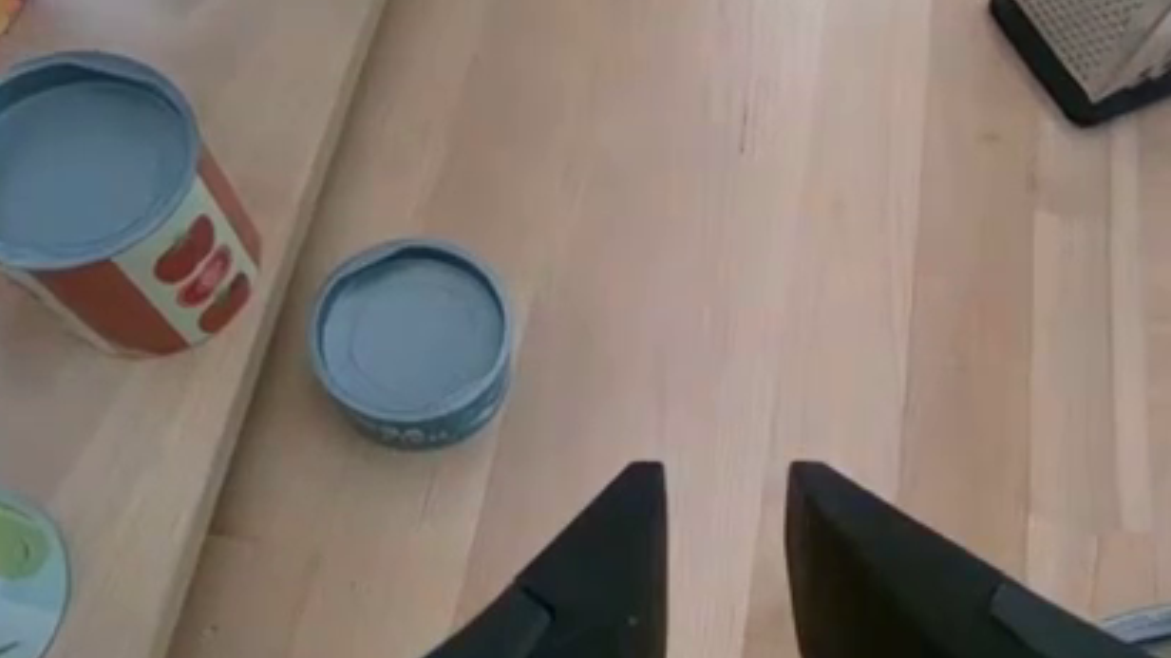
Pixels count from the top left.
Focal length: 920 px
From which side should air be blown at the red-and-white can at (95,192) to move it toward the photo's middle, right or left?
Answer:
Left
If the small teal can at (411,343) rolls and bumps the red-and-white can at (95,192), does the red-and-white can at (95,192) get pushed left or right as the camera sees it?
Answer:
Left
